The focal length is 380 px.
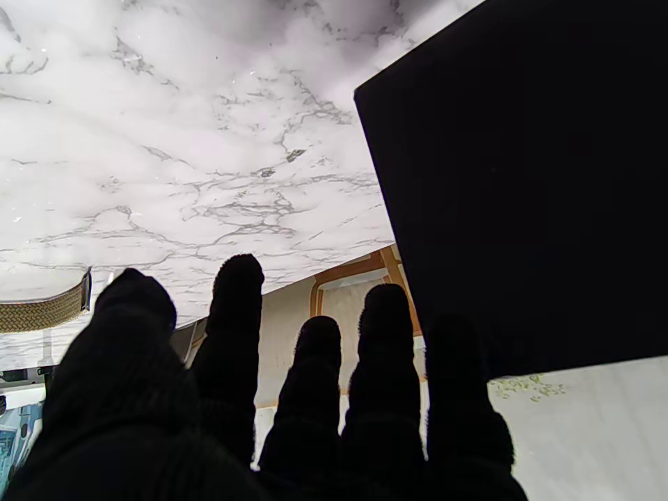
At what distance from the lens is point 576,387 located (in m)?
0.467

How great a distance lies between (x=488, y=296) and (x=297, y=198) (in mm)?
181

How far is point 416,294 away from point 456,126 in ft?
0.234

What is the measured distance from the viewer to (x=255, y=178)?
0.252 m

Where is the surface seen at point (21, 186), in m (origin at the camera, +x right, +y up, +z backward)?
(-0.172, 0.035, -0.192)

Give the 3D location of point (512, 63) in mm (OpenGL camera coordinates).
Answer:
(67, 71, -155)

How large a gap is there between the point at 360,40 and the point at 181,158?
11.2 centimetres

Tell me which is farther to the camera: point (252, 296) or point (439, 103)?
point (439, 103)

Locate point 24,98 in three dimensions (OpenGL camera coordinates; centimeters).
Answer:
(-12.5, 6.1, -14.2)

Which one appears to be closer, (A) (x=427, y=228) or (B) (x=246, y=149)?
(A) (x=427, y=228)

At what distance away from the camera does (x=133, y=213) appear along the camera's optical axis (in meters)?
0.254

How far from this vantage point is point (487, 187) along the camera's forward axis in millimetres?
156

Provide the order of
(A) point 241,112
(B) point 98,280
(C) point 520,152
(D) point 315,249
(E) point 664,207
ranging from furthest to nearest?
(D) point 315,249, (B) point 98,280, (A) point 241,112, (C) point 520,152, (E) point 664,207

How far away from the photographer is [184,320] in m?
0.684

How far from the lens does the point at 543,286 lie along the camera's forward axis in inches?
5.65

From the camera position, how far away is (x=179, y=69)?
152 mm

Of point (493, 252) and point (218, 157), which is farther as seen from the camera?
point (218, 157)

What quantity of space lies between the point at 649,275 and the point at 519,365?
0.049 metres

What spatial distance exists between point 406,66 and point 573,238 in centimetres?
10.1

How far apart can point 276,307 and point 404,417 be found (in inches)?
23.29

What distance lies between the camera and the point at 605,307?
5.27 inches

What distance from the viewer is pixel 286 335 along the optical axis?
66.7 cm

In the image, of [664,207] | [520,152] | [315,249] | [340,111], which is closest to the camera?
[664,207]
